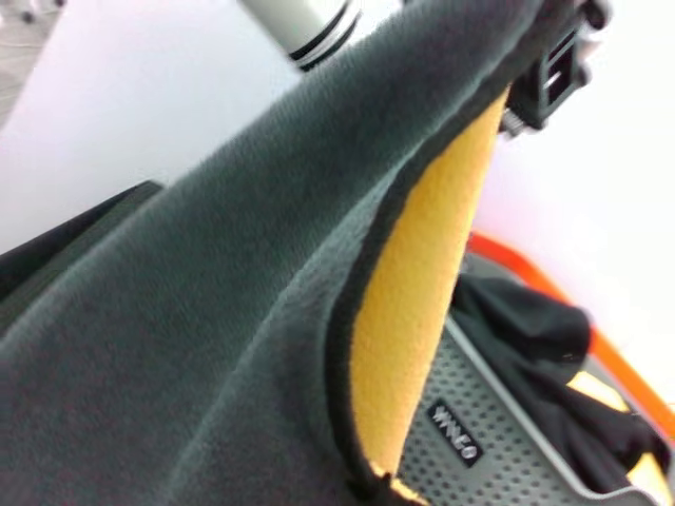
Along the camera's viewing axis, the point at (542, 294) is 56.2 centimeters out.
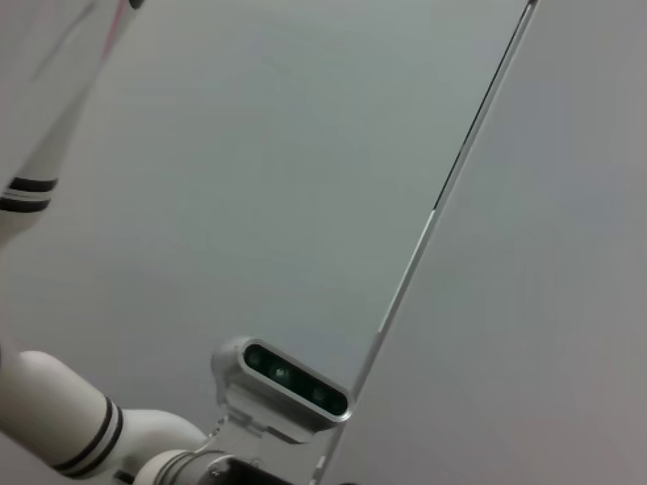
Along the camera's viewing axis, the point at (608, 235) is 81.4 centimeters out.
